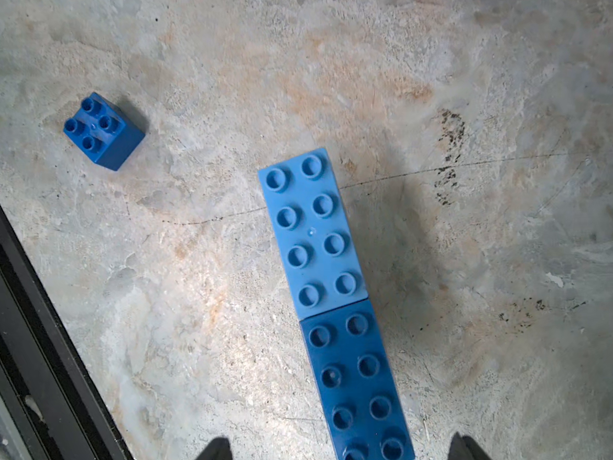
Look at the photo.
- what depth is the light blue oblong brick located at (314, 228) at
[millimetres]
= 149
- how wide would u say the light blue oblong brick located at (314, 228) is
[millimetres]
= 31
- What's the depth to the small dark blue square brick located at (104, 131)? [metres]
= 0.220
